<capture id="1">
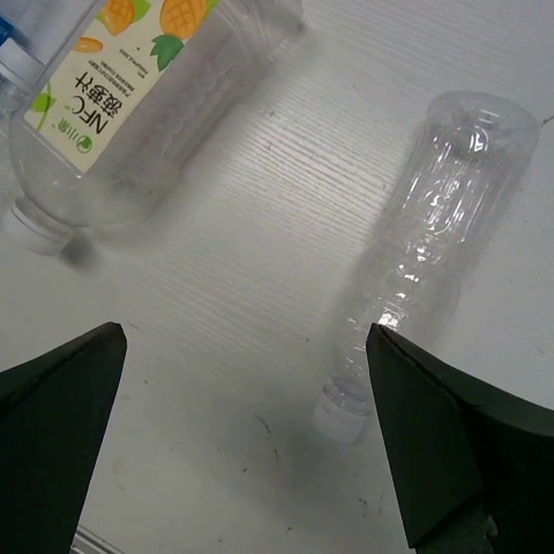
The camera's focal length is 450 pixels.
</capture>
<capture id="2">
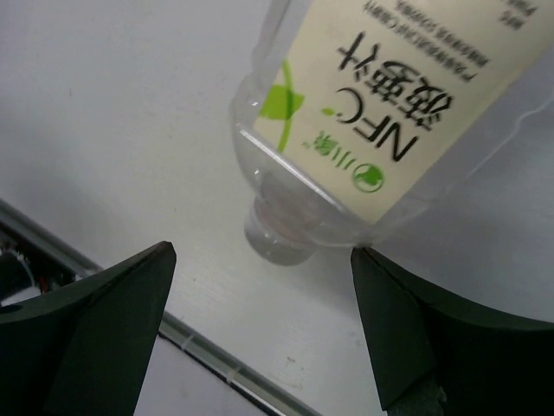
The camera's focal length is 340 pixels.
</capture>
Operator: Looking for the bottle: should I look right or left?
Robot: right
